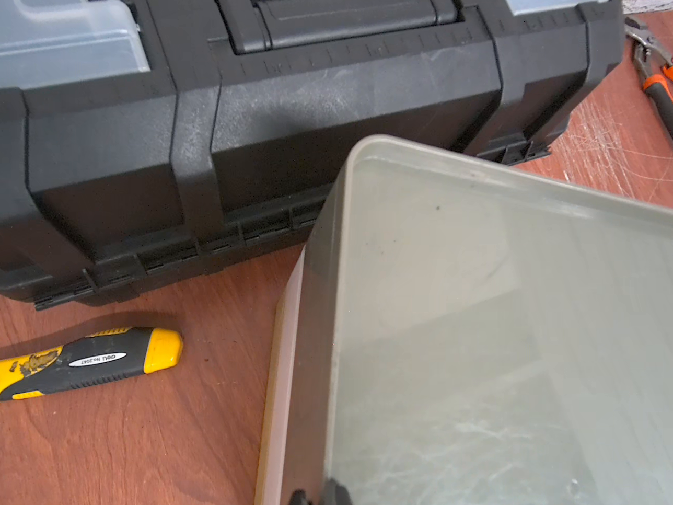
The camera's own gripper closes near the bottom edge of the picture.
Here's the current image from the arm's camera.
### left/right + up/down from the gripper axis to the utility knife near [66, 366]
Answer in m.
Left: 0.183 m / down: 0.066 m.

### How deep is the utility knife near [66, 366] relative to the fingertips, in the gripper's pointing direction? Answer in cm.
14.3 cm.

